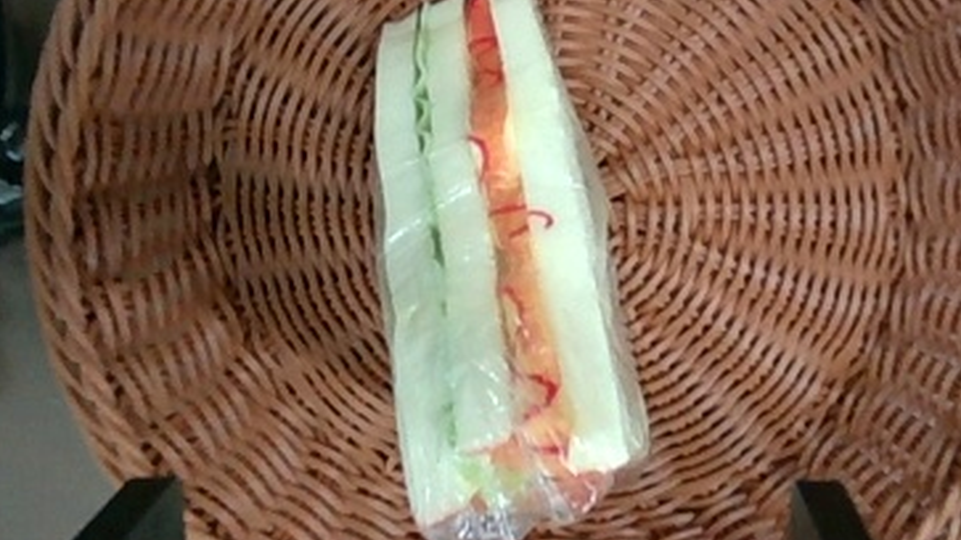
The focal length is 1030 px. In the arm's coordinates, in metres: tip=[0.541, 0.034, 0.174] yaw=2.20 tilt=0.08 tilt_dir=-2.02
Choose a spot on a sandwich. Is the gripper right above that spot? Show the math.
Sandwich: pixel (499, 268)
Spot straight below the gripper: (522, 385)
Gap right in the picture: about -0.007 m
Gap up in the picture: about 0.021 m
Picture right, in the arm's axes = (cos(yaw), sin(yaw)) = (cos(2.20), sin(2.20)) = (-0.589, 0.808)
Picture up, in the arm's axes = (-sin(yaw), cos(yaw)) = (-0.808, -0.589)
Move = gap right * picture right + gap up * picture up = -0.007 * (-0.589, 0.808) + 0.021 * (-0.808, -0.589) = (-0.013, -0.018) m
Goal = tip + move = (0.541, 0.034) + (-0.013, -0.018) = (0.528, 0.016) m
Length of the move = sqrt((-0.013)^2 + (-0.018)^2) = 0.022 m
Lined up (within 0.02 m)? 0.022 >= 0.02, so no
